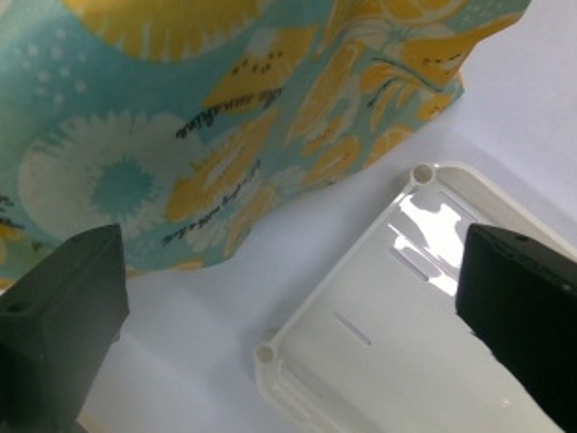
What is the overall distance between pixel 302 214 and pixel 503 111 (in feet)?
0.54

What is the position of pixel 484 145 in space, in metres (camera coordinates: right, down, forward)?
(0.144, -0.053, 0.313)

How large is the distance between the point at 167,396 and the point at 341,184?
8.48 inches

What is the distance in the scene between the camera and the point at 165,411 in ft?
1.03

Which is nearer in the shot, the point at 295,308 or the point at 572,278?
the point at 572,278

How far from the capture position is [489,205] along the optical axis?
294 mm

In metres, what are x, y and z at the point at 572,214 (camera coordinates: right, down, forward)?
(0.203, -0.001, 0.310)

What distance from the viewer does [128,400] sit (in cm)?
31.6

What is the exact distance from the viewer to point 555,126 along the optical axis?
1.023 feet

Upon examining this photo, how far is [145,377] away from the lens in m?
0.32

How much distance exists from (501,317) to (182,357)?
0.28 metres

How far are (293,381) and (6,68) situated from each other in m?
0.29

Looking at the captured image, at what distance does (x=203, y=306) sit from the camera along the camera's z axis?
31.6 cm

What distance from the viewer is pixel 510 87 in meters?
0.31

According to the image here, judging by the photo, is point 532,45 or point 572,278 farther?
point 532,45

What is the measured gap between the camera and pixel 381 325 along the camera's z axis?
30.9cm

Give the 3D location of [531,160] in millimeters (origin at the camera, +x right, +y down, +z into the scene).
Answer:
(176, -41, 312)

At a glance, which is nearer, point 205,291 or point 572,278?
point 572,278

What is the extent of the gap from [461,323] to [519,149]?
0.14 m

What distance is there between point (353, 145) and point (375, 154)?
48mm

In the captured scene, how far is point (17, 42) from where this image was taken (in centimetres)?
6.5
